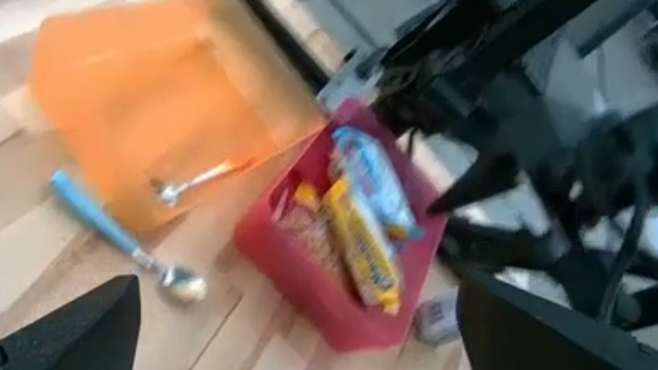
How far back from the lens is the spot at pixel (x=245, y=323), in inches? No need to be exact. 19in
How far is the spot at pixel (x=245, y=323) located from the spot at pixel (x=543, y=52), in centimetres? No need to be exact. 102cm
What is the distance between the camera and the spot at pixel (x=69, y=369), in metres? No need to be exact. 0.07m
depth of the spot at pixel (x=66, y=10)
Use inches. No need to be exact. 20in
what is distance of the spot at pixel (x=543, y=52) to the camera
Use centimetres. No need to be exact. 124cm
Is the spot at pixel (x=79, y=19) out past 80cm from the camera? no
